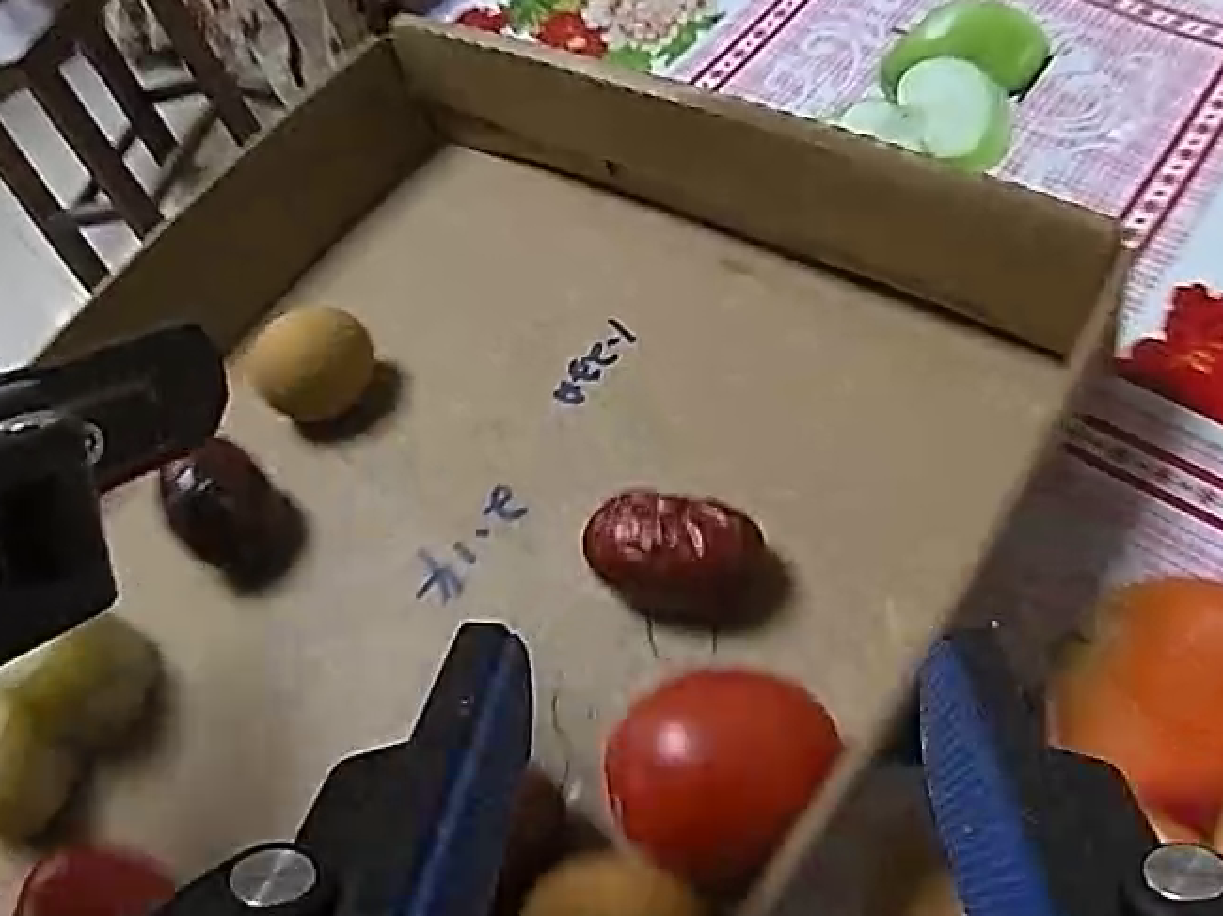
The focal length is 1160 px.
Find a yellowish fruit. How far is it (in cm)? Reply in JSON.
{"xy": [315, 358], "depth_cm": 23.8}
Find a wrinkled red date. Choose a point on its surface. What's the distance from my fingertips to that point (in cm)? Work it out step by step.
Where the fingertips would meet: at (727, 676), depth ≈ 12.9 cm
Wrinkled red date: at (670, 553), depth ≈ 19.2 cm
Ahead = object depth - fingertip depth = 19.2 - 12.9 = 6.3 cm
Right of the fingertips ≈ -0.9 cm
Down from the fingertips ≈ -0.4 cm
Distance = √(ahead² + right² + down²) = √(6.3² + (-0.9)² + (-0.4)²) = 6.4 cm
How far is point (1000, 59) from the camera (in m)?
0.28
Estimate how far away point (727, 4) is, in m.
0.33
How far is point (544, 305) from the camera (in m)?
0.26
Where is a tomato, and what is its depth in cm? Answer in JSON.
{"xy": [712, 766], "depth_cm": 15.6}
